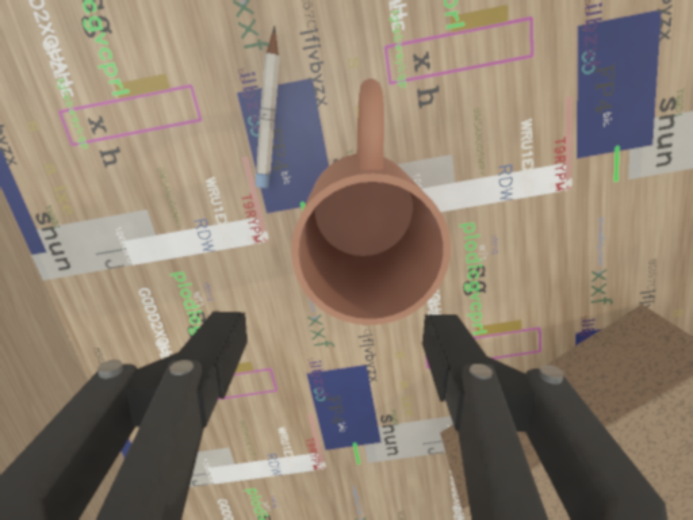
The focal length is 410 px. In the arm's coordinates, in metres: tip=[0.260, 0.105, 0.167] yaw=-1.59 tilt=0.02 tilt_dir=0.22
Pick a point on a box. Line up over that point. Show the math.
Box: at (631, 402)
Going straight down, the gripper lands at: (342, 215)
Error right in the image ≈ 0.163 m
Error up in the image ≈ -0.089 m
Image right, in the arm's axes = (cos(yaw), sin(yaw)) = (cos(-1.59), sin(-1.59)) = (-0.019, -1.000)
Image up, in the arm's axes = (-sin(yaw), cos(yaw)) = (1.000, -0.019)
Move = error right × image right + error up × image up = 0.163 × (-0.019, -1.000) + (-0.089) × (1.000, -0.019) = (-0.092, -0.161) m
New position = tip + move = (0.260, 0.105) + (-0.092, -0.161) = (0.168, -0.056) m
Length of the move = √((-0.092)² + (-0.161)²) = 0.185 m
Lined up already (within 0.02 m)? 0.185 ≥ 0.02, so no
